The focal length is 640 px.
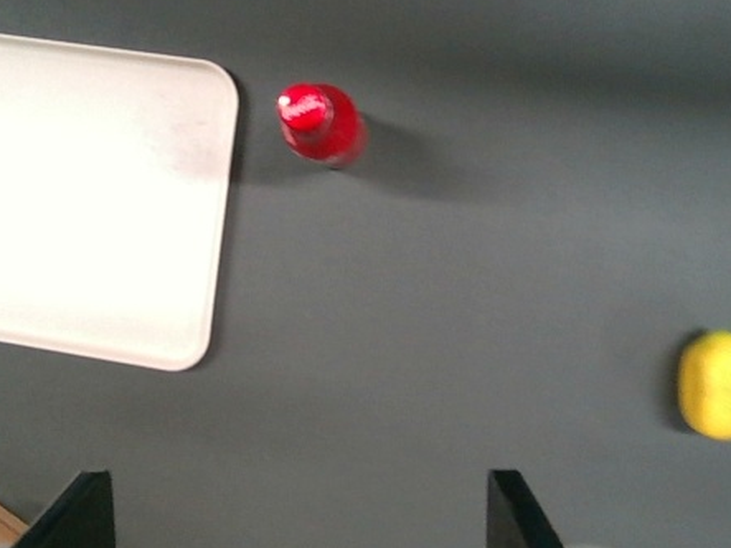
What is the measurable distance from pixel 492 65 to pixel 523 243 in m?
0.147

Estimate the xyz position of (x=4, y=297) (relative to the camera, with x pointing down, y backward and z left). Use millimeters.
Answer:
(21, -544, 320)

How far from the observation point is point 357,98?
1.708 feet

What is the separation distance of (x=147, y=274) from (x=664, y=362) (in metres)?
0.442

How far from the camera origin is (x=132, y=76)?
52.1 centimetres

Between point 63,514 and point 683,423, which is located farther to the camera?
point 683,423

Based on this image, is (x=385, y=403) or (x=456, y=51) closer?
(x=456, y=51)

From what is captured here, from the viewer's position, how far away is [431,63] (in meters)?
0.516

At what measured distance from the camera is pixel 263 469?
1.833 feet

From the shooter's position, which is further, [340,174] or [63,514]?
[340,174]

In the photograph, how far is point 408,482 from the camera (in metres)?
0.557

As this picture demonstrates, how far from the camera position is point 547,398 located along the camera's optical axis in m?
0.546

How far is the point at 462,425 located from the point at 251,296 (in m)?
0.211

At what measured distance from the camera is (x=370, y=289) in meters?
0.538

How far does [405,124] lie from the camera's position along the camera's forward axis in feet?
1.714

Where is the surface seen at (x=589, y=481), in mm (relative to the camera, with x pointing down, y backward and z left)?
(177, -554, -191)

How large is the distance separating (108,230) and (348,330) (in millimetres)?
225

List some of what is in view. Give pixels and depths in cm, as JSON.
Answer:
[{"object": "bottle", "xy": [319, 126], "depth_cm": 35.3}, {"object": "tray", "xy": [20, 188], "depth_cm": 53.3}]
